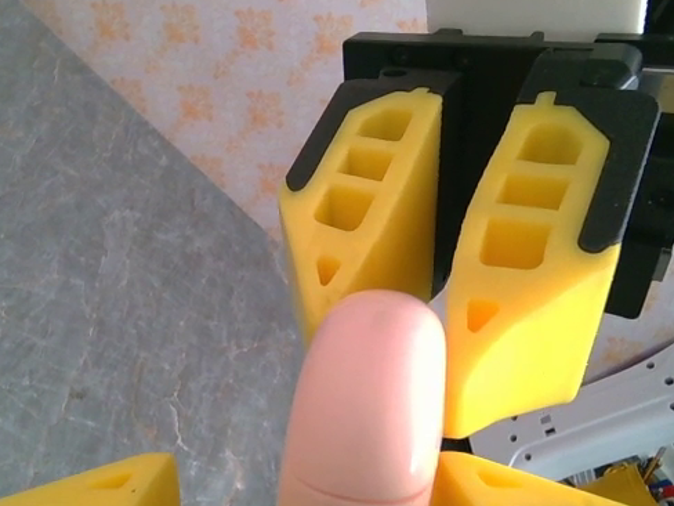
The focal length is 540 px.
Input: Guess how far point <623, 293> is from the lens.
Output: ~5.8 in.
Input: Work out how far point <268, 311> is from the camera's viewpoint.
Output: ~24.4 in.
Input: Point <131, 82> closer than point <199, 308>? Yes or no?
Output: No.
